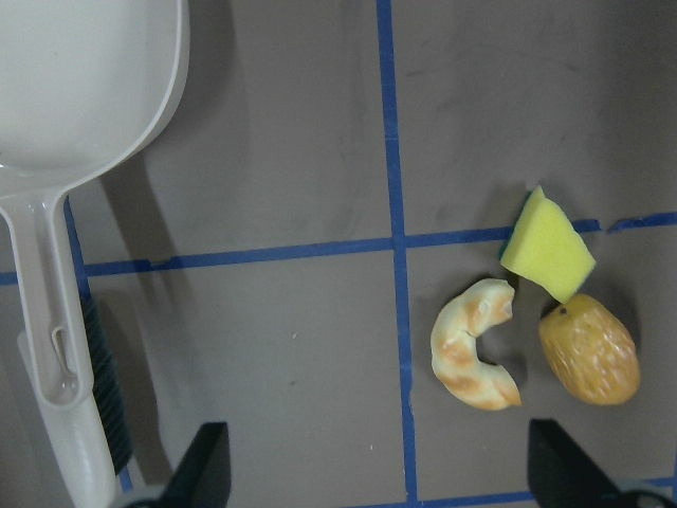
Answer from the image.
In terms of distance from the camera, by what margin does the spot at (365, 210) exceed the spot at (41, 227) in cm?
6.8 cm.
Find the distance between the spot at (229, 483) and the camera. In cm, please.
14.7 cm.
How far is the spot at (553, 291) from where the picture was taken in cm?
35.5 cm.
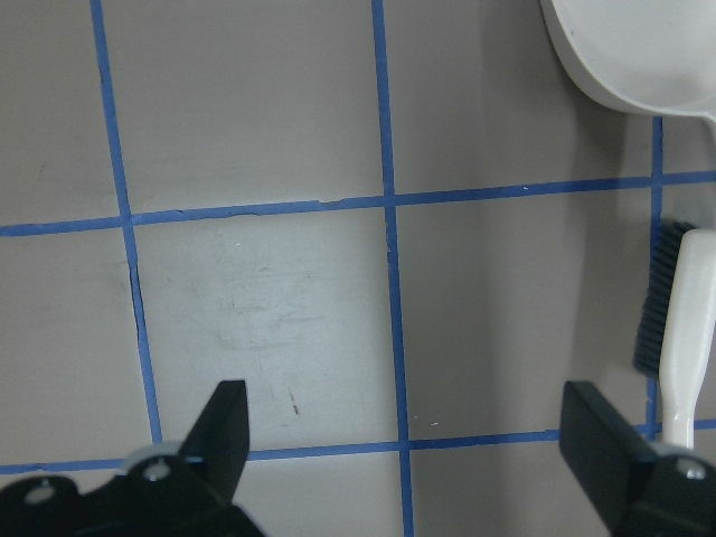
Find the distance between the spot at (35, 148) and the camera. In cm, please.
46.0 cm.
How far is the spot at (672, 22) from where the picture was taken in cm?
44.1 cm.
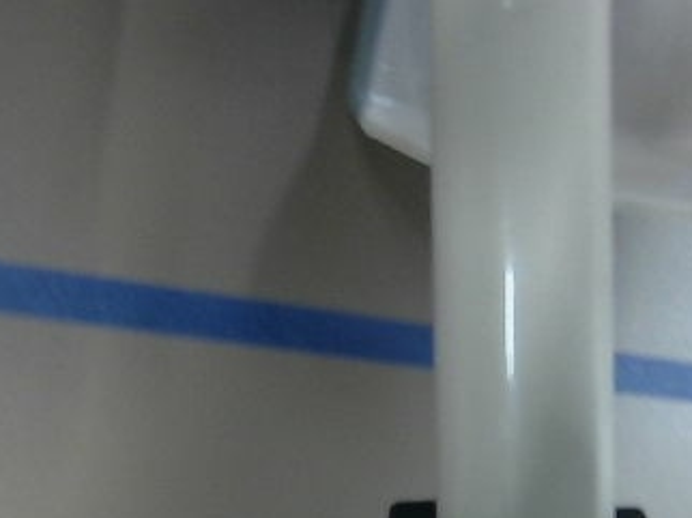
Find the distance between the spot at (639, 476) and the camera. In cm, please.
23.5 cm.
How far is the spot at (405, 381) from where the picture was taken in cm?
21.8 cm.
